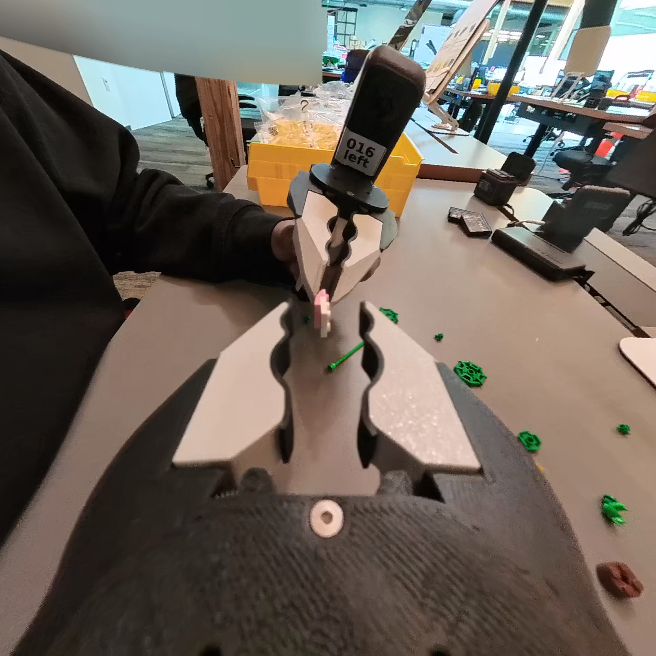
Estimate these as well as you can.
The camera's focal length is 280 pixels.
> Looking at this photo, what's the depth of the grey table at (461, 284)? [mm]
382
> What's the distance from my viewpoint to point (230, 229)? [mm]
325
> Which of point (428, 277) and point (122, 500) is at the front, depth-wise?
point (122, 500)
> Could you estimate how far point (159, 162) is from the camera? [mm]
2825
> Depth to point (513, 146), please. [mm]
4310
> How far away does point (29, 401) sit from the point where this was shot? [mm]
186
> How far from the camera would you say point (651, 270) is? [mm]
451
